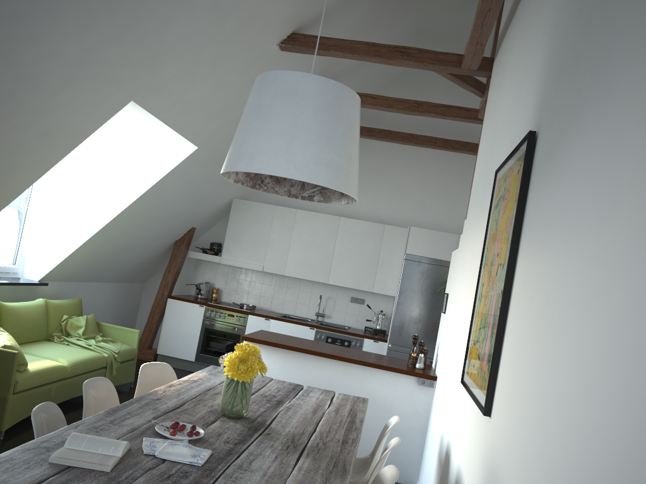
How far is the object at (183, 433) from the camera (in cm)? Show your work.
Edges: (155, 429), (204, 432)
Physical size ≈ 20.5 cm
Apparent size = √((204 − 155)² + (432 − 429)²) = 49 px
Focal length ≈ 560 px
Depth = focal length × physical size ÷ apparent size = 560 × 20.5 ÷ 49 = 234.3 cm
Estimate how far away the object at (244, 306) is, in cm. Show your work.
Edges: (232, 303), (256, 307)
Physical size ≈ 32.9 cm
Apparent size = √((256 − 232)² + (307 − 303)²) = 24 px
Depth = focal length × physical size ÷ apparent size = 560 × 32.9 ÷ 24 = 767.7 cm
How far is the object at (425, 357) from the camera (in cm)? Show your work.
Edges: (426, 348), (423, 367)
Physical size ≈ 17.3 cm
Apparent size = √((426 − 423)² + (367 − 348)²) = 19 px
Depth = focal length × physical size ÷ apparent size = 560 × 17.3 ÷ 19 = 509.9 cm
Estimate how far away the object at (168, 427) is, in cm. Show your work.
Edges: (151, 421), (186, 424)
Physical size ≈ 14.9 cm
Apparent size = √((186 − 151)² + (424 − 421)²) = 35 px
Depth = focal length × physical size ÷ apparent size = 560 × 14.9 ÷ 35 = 238.4 cm
